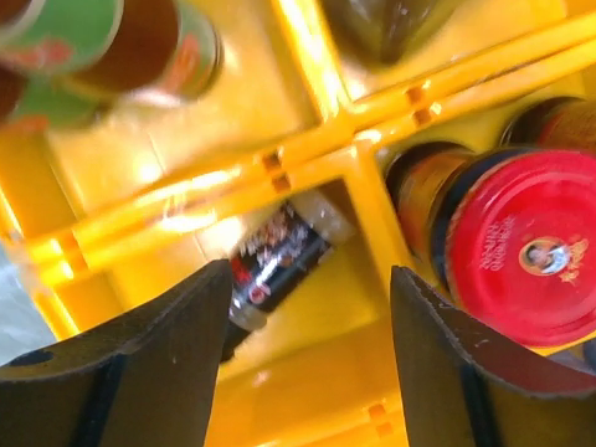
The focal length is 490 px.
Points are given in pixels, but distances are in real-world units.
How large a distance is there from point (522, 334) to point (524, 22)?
0.194 metres

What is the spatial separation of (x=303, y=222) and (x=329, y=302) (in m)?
0.070

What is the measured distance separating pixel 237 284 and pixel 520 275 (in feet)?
0.459

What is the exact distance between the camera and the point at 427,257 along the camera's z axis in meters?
0.182

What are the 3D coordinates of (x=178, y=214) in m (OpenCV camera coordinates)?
(-0.048, -0.004, 0.198)

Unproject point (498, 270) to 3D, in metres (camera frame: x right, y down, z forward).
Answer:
(0.063, 0.015, 0.149)

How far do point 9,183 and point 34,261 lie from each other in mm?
56

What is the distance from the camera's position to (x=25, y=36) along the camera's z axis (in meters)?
0.113

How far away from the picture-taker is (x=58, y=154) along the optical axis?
0.269 metres

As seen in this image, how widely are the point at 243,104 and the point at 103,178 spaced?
87 mm

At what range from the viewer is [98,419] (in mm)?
69

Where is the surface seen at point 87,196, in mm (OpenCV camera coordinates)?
(-115, -15, 274)

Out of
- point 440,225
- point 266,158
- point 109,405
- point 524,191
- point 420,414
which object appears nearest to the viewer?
point 109,405

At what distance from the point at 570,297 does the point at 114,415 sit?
5.51 inches

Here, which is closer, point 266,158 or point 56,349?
point 56,349

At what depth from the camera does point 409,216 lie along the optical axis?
20.6 cm

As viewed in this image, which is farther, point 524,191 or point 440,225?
point 440,225

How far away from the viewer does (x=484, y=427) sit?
61mm

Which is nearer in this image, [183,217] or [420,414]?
[420,414]

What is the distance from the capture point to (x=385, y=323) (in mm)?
282

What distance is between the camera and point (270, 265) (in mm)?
242

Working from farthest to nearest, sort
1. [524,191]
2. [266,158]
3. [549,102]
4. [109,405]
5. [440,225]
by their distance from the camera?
[549,102], [266,158], [440,225], [524,191], [109,405]

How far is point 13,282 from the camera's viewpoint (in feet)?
0.936
